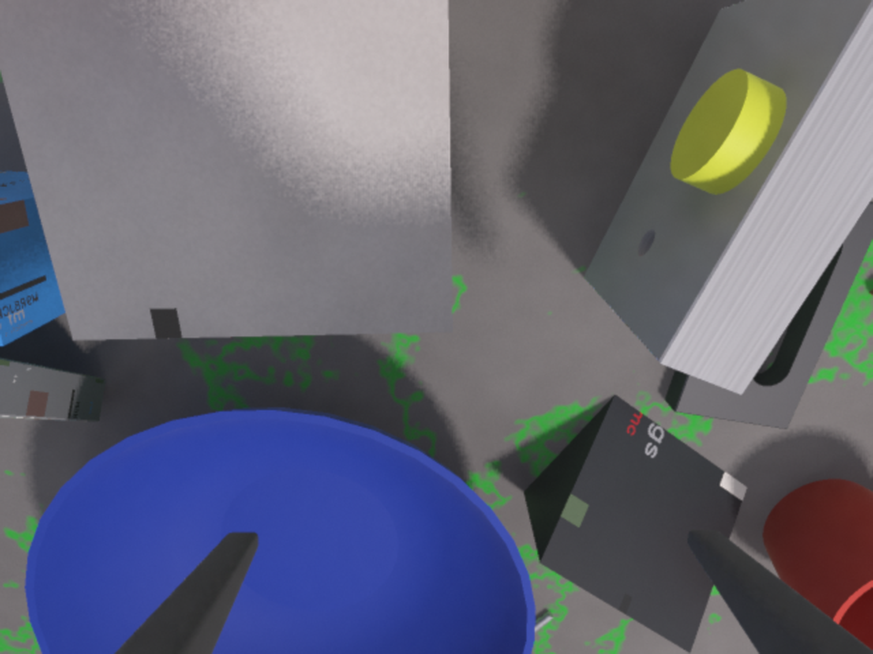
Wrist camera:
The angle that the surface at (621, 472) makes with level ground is 35 deg.
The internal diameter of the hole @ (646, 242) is 0.9cm.
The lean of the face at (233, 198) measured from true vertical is 90 deg.
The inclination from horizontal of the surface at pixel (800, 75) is 90 deg.
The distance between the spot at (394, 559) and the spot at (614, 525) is 9.6cm.
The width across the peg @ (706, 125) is 2.7cm.
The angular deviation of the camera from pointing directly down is 21 deg.
